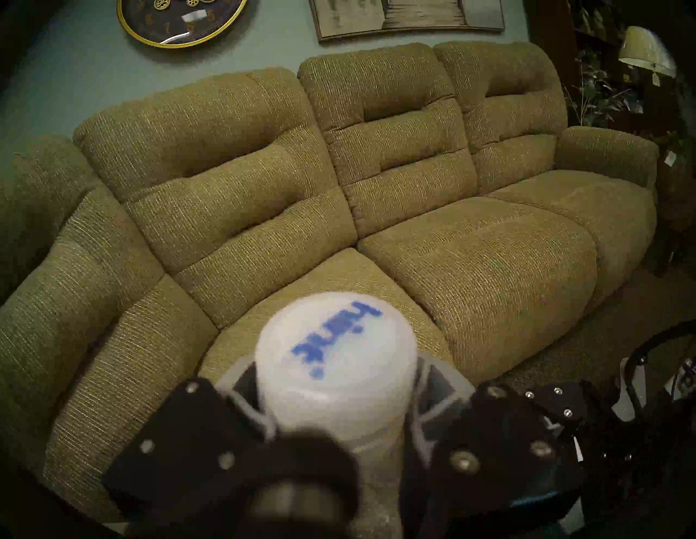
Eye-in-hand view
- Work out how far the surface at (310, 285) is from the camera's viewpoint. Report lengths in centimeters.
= 78.1
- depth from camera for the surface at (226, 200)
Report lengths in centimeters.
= 71.0
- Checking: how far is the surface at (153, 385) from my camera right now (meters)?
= 0.461
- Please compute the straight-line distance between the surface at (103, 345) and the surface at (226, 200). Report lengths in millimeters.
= 460
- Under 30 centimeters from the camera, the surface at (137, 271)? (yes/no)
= No.
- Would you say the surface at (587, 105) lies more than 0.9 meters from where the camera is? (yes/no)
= Yes.
